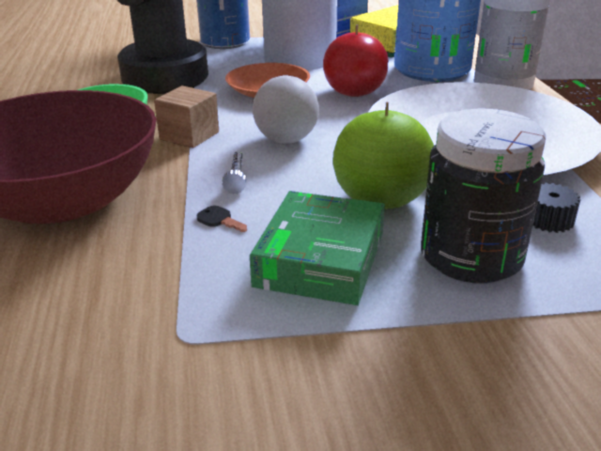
The nearer to the camera, of the bowl at (69, 146) and the key at (219, 218), is the key.
The distance separating the jar at (482, 194) and the block at (187, 116) is roughly 297 mm.
From the viewpoint of this photo, point (350, 22) is 837 mm away.
From the viewpoint of this photo, the jar at (482, 194) is 386 mm away.
From the camera's viewpoint, the closer of point (530, 161) and point (49, 104) is point (530, 161).
Along the camera's viewing axis, the block at (187, 116) is 584 mm out.
The camera is separated from point (93, 151) by 564 mm.
Along the optical axis, point (205, 9) lies beyond point (489, 158) by 448 mm.
